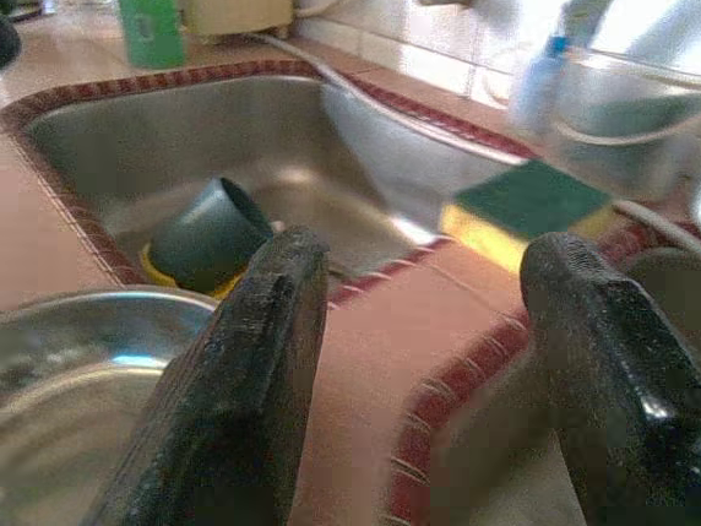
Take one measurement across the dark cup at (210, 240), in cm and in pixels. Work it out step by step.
Real size ≈ 9.4 cm
Opposite edges: (173, 278), (251, 200)
Size in pixels = sqrt((251 - 173)^2 + (278 - 200)^2) = 110 px
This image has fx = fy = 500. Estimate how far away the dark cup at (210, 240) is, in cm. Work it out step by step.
Depth = focal length * real size / size in pixels = 500 * 9.4 / 110 = 42.7 cm
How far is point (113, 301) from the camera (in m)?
0.196
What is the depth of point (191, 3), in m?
0.579
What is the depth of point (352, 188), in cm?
61.7
